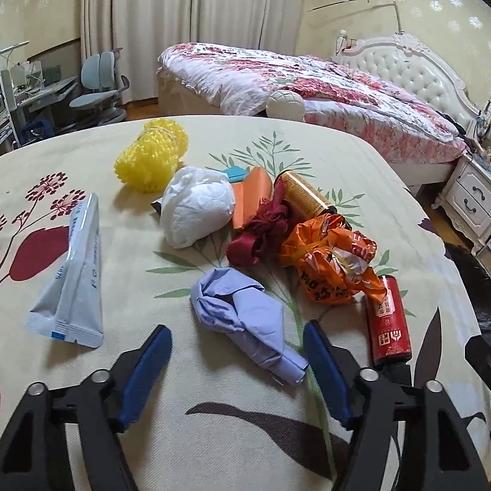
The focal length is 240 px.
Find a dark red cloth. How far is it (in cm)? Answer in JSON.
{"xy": [260, 238], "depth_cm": 13.5}
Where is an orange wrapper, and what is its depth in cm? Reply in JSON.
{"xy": [331, 258], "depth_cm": 12.0}
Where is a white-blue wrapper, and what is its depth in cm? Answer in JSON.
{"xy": [67, 313], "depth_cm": 10.4}
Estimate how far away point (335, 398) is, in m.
0.07
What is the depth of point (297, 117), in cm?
48.0
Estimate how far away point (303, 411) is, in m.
0.10
